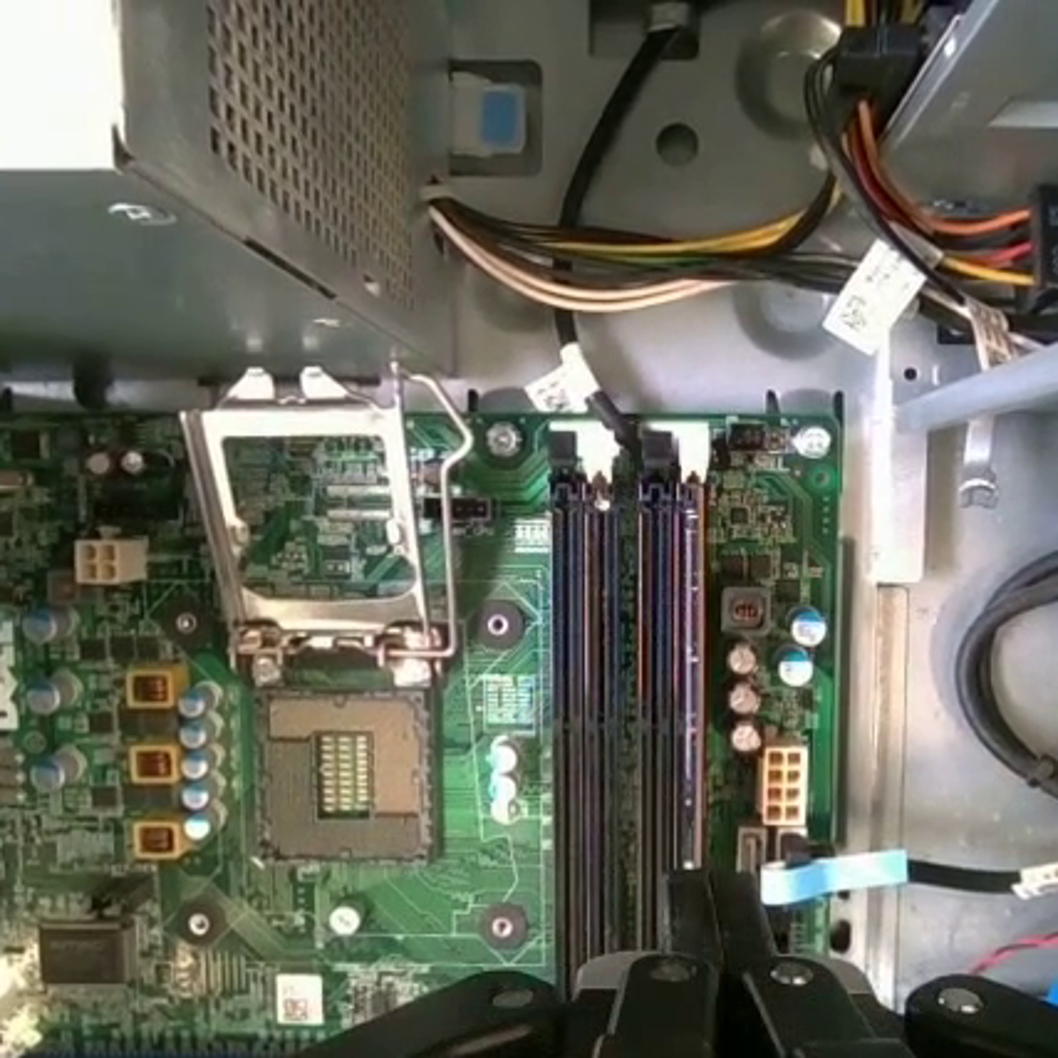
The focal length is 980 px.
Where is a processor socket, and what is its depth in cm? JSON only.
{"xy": [343, 766], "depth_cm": 23.5}
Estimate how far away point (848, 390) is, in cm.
23.6
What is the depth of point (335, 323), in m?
0.16
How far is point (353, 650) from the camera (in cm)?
23.1
